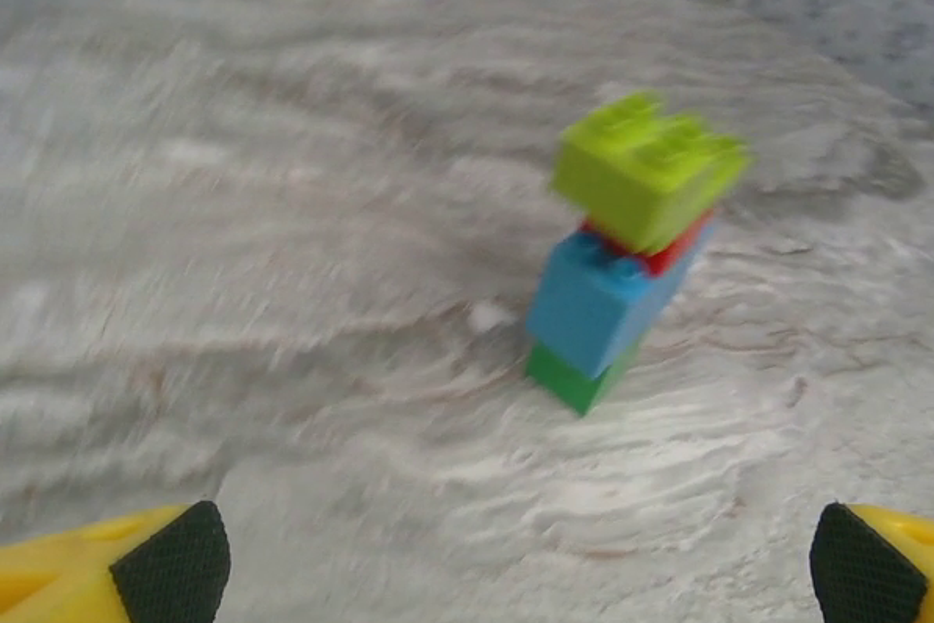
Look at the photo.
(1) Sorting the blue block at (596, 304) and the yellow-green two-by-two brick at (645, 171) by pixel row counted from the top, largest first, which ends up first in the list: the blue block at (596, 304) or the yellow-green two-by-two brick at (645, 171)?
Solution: the blue block
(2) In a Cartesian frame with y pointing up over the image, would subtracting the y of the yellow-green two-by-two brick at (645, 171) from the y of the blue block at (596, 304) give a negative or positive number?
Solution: negative
